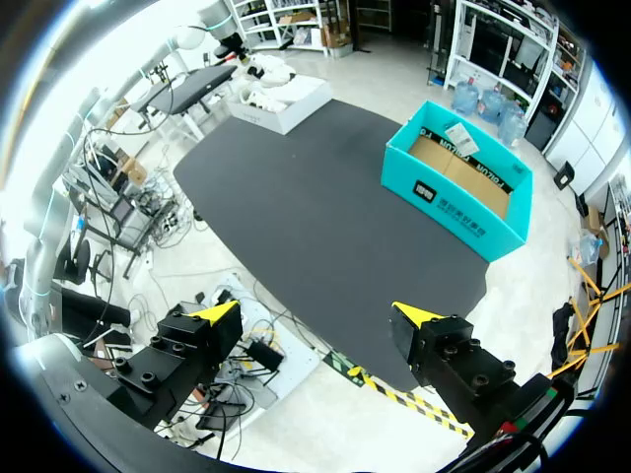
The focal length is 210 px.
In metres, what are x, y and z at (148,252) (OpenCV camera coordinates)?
(-1.644, 0.199, 1.538)

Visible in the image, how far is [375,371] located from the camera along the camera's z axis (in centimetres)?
38.5

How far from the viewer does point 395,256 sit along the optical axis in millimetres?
482

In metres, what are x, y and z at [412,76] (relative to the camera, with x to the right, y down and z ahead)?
(1.339, -2.192, 2.094)

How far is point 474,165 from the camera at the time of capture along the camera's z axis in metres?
0.524

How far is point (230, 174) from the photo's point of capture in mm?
672

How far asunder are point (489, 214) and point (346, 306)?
38.5cm

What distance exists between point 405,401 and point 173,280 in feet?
6.318

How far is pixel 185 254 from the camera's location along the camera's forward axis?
1478 millimetres

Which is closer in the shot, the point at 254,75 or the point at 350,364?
the point at 254,75

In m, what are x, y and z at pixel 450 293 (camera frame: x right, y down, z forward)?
(0.326, 0.150, 0.422)

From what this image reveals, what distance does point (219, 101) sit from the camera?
8.204 ft

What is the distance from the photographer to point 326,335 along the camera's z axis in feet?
1.434

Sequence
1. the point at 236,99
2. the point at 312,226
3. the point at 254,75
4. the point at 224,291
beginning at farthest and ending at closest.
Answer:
the point at 224,291, the point at 236,99, the point at 254,75, the point at 312,226

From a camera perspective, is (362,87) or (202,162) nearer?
(202,162)

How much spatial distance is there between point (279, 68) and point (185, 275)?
154.8 centimetres

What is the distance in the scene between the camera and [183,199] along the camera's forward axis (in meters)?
1.720

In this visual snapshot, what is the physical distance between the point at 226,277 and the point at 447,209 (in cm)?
126.2

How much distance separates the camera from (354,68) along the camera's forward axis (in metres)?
2.318

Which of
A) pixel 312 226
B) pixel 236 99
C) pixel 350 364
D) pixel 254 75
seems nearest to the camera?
pixel 312 226

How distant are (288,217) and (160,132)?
11.411 feet

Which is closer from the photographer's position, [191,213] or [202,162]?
[202,162]

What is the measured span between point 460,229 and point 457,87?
7.037ft
